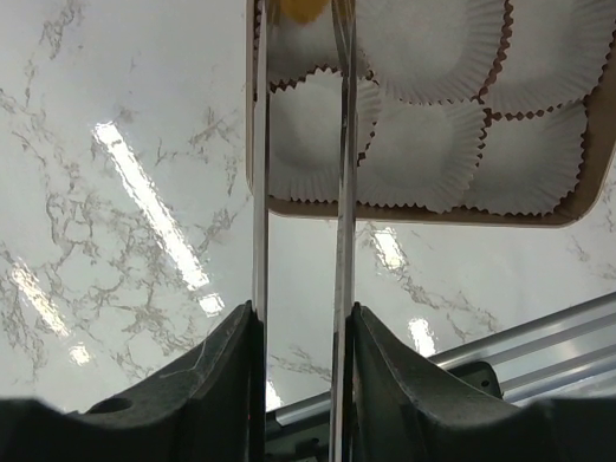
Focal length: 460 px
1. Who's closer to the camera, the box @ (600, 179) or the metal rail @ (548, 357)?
box
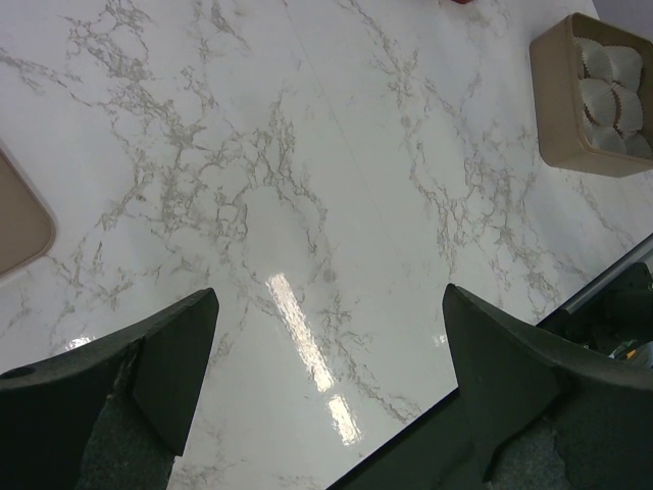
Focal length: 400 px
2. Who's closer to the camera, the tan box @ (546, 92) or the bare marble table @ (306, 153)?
bare marble table
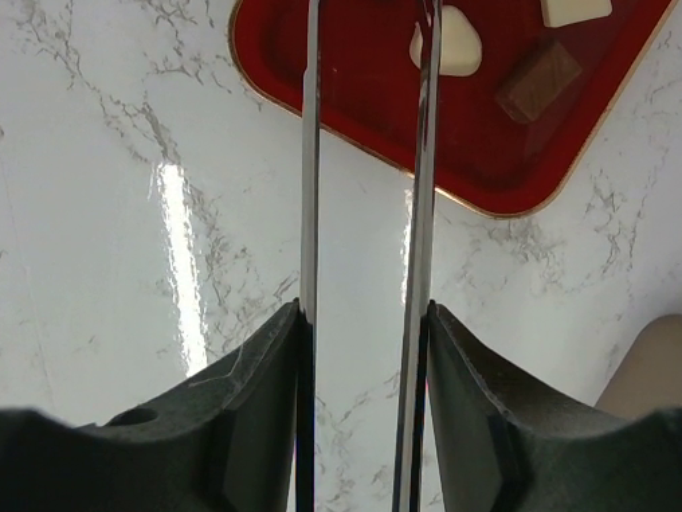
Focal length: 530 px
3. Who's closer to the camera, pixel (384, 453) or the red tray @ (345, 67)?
red tray @ (345, 67)
